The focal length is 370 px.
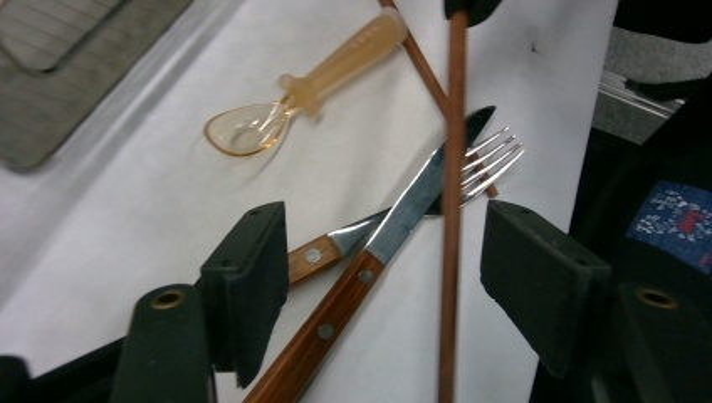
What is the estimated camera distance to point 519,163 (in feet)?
0.65

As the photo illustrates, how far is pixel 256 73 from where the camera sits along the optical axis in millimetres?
201

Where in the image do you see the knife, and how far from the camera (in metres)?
(395, 227), 0.166 metres

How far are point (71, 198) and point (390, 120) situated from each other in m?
0.16

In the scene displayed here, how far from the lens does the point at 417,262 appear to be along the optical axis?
0.556 feet

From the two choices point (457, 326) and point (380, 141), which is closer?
point (457, 326)

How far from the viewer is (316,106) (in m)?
0.19

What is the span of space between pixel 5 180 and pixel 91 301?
7.2 centimetres

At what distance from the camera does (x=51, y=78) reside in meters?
0.15

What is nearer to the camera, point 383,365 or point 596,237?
point 383,365

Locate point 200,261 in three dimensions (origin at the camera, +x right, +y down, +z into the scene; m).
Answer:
(-0.068, 0.026, 0.160)

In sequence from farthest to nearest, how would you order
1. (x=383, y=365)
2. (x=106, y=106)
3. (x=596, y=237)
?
1. (x=596, y=237)
2. (x=106, y=106)
3. (x=383, y=365)

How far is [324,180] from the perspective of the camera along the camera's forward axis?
0.592ft

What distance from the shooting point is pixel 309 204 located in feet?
0.57

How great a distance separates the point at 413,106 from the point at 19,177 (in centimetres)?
19.4

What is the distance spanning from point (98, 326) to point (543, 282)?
0.533ft

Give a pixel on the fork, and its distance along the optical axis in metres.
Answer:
(482, 163), 0.194 metres

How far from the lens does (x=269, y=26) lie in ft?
0.70

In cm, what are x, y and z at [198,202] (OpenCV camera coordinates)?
(-7.3, 0.0, 17.0)

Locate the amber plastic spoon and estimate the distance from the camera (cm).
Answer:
[309, 93], 18.8 cm
